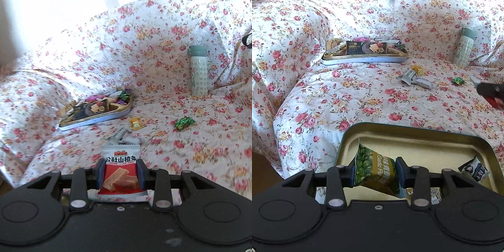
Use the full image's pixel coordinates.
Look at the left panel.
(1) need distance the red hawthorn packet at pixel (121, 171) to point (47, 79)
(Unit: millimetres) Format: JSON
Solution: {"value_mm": 638}
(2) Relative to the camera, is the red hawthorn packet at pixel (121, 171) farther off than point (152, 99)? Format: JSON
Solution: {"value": false}
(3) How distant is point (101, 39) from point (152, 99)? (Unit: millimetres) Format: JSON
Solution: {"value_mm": 302}
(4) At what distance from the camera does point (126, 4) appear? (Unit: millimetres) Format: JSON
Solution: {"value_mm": 383}
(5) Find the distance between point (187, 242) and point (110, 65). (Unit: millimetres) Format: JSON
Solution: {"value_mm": 583}
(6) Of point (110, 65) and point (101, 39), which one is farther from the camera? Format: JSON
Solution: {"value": "point (110, 65)"}
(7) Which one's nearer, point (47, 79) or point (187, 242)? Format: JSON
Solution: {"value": "point (187, 242)"}
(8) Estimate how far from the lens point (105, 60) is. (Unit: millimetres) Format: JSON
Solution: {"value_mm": 514}
